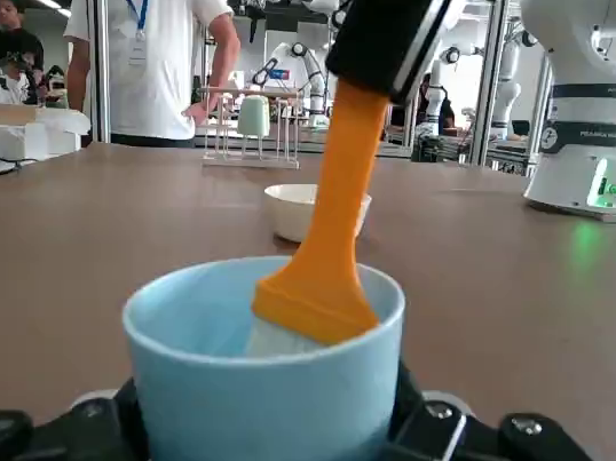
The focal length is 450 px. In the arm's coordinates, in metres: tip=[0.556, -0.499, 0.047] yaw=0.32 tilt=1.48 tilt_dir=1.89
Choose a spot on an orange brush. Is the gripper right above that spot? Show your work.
Orange brush: pixel (330, 208)
Going straight down, the gripper lands at: (279, 357)
Offset right in the image ~ 0.013 m
Offset up in the image ~ -0.023 m (as if seen from straight overhead; perspective puts the point's pixel above the landing spot)
Image right, in the arm's axes = (cos(yaw), sin(yaw)) = (cos(0.32), sin(0.32)) = (0.949, 0.315)
Image up, in the arm's axes = (-sin(yaw), cos(yaw)) = (-0.315, 0.949)
Move = offset right * image right + offset up * image up = 0.013 * (0.949, 0.315) + (-0.023) * (-0.315, 0.949) = (0.020, -0.018) m
Goal = tip + move = (0.556, -0.499) + (0.020, -0.018) = (0.576, -0.517) m
Distance to move = sqrt(0.020**2 + (-0.018)**2) = 0.027 m
Lined up (within 0.02 m)? 0.027 >= 0.02, so no
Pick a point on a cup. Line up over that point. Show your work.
Cup: pixel (267, 379)
Going straight down, the gripper lands at: (279, 357)
Offset right in the image ~ 0.001 m
Offset up in the image ~ -0.068 m
Image right, in the arm's axes = (cos(yaw), sin(yaw)) = (cos(0.32), sin(0.32)) = (0.949, 0.315)
Image up, in the arm's axes = (-sin(yaw), cos(yaw)) = (-0.315, 0.949)
Move = offset right * image right + offset up * image up = 0.001 * (0.949, 0.315) + (-0.068) * (-0.315, 0.949) = (0.022, -0.064) m
Goal = tip + move = (0.556, -0.499) + (0.022, -0.064) = (0.578, -0.563) m
Distance to move = sqrt(0.022**2 + (-0.064)**2) = 0.068 m
Lined up already (within 0.02 m)? 0.068 >= 0.02, so no
